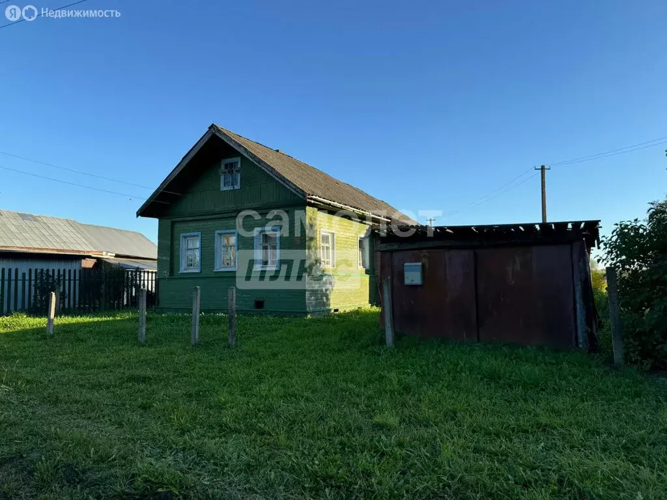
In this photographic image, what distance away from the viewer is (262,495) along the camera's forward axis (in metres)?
3.15

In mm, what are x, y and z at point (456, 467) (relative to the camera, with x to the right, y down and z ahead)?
(945, 1677, 3371)

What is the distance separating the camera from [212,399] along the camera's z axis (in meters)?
5.31

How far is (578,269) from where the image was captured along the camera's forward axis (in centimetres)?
761

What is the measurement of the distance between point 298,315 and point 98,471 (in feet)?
35.1

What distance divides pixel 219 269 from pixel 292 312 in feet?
11.4

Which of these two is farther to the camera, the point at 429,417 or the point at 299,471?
the point at 429,417

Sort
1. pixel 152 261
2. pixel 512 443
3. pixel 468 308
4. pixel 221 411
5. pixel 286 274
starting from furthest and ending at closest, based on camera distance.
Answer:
1. pixel 152 261
2. pixel 286 274
3. pixel 468 308
4. pixel 221 411
5. pixel 512 443

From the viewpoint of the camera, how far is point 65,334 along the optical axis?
10.9 m

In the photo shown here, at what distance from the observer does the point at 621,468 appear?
10.9 feet

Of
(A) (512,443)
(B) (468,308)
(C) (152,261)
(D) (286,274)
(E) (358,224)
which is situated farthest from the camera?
(C) (152,261)

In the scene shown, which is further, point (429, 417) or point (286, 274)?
point (286, 274)

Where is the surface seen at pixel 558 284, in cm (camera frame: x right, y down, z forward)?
(399, 61, 775)

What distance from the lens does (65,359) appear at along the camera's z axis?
25.8ft

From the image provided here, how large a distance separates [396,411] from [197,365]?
3873 millimetres

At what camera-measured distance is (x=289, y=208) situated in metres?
14.6

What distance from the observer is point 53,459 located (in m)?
3.68

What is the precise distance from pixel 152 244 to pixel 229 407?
117 feet

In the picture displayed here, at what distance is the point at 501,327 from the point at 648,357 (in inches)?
89.1

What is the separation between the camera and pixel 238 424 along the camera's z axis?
14.6 ft

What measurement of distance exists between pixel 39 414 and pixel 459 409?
15.3 ft

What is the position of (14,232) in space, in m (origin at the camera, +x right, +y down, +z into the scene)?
(-14.06, -0.79, 19.31)

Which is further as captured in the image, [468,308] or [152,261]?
[152,261]
